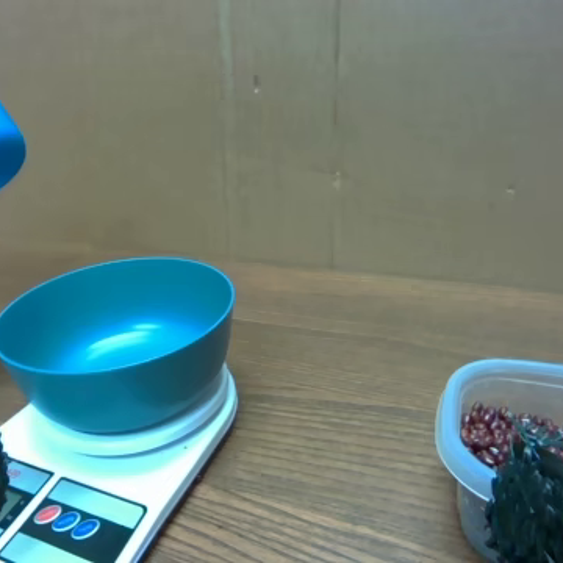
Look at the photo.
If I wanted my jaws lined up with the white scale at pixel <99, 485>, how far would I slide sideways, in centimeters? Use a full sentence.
The lateral offset of the white scale at pixel <99, 485> from the gripper fingertips is 9.8cm left.
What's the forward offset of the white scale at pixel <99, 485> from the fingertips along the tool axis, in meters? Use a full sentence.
Looking down the gripper's axis, the fingertips are behind the white scale at pixel <99, 485> by 0.158m.
